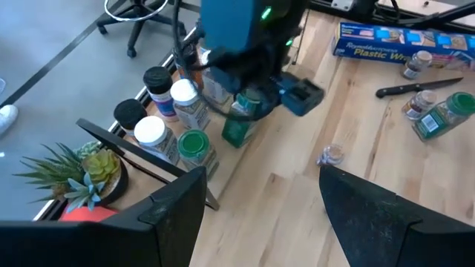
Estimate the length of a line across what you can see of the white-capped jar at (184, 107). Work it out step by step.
True size ≈ 4.6 cm
Edge pixels: (175, 112), (199, 100)
Size in the image = √((199 - 175)² + (112 - 100)²) = 27 px
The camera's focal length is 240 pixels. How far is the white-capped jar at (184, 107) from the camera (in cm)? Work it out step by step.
Distance from the camera = focal length · true size / size in the image = 240 · 4.6 / 27 = 40.9 cm
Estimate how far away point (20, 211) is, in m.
1.237
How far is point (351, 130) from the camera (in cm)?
50.9
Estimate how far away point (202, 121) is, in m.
0.439
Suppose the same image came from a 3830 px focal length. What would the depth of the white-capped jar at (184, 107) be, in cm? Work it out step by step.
Distance from the camera = focal length · true size / size in the image = 3830 · 4.6 / 27 = 652.5 cm
